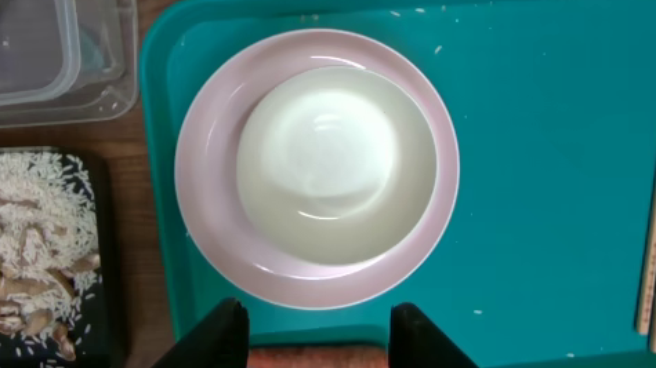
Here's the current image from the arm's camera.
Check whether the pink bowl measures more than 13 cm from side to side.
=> Yes
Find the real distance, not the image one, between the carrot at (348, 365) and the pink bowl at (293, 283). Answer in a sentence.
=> Measured point to point, the carrot at (348, 365) and the pink bowl at (293, 283) are 7.0 cm apart.
